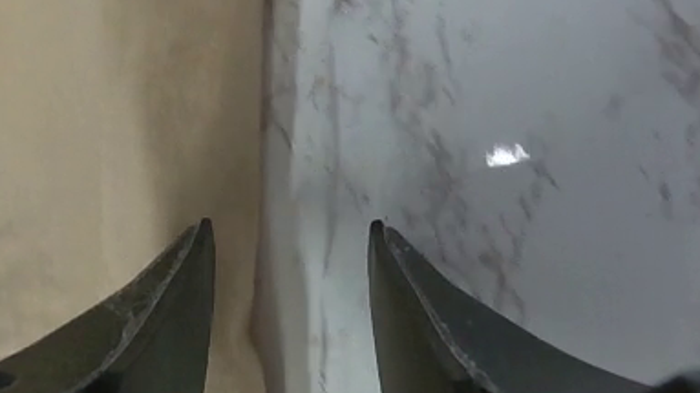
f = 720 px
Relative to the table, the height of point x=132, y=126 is 18 millimeters.
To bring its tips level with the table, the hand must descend 15 millimeters.
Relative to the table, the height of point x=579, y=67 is 0 millimeters.
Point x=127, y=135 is 18 millimeters above the table.
